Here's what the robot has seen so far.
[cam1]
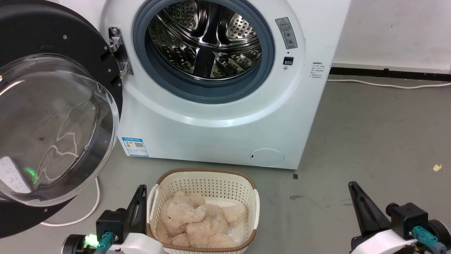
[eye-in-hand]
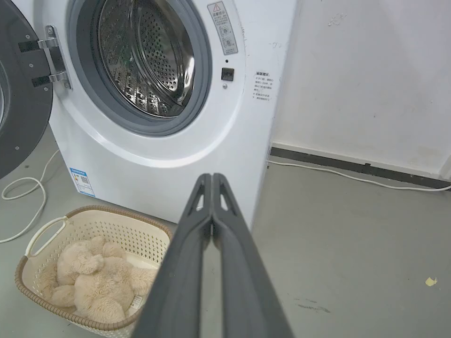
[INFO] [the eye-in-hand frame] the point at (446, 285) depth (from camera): 624 mm.
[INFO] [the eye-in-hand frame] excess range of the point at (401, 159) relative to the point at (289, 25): 593 mm.
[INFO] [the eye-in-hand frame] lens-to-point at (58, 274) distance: 480 mm.
